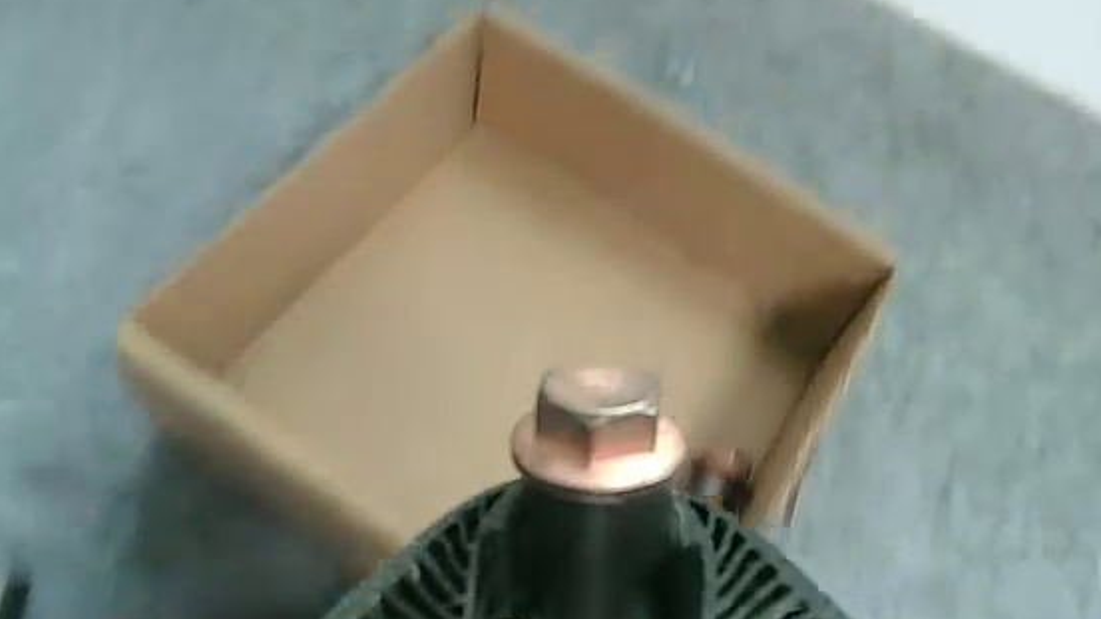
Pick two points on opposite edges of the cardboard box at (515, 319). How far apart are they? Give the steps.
Physical span: about 15.8 cm
Endpoints: (361, 563), (655, 99)
Span in the image = sqrt((655 - 361)^2 + (563 - 99)^2) = 549 px
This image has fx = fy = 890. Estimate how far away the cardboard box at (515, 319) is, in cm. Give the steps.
Depth = focal length * physical span / span in the image = 890 * 15.8 / 549 = 25.6 cm
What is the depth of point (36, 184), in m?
0.275
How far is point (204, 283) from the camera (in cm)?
22.7
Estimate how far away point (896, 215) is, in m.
0.345
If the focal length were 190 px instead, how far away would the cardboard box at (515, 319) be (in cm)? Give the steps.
Depth = focal length * physical span / span in the image = 190 * 15.8 / 549 = 5.5 cm
